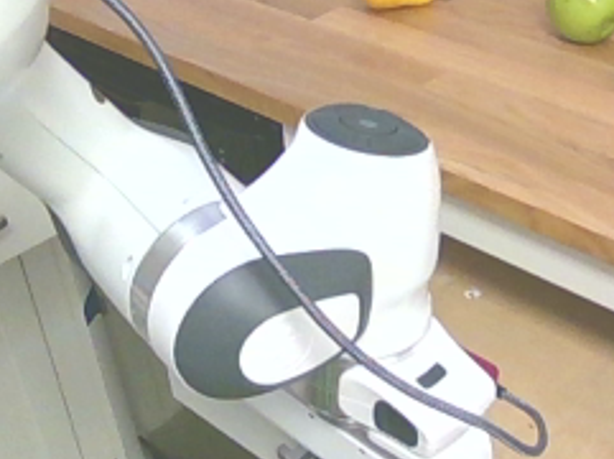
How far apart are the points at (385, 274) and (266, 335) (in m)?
0.083
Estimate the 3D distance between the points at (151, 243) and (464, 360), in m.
0.201
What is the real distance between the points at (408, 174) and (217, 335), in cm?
12.6
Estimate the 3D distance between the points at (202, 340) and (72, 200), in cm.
11.9
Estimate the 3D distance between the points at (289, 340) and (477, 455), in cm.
15.9
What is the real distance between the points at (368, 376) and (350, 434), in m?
0.080
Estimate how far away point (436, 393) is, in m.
0.564
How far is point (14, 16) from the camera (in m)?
0.333
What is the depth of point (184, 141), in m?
0.567
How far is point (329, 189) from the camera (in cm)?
49.6
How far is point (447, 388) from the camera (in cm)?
56.9
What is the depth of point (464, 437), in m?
0.576
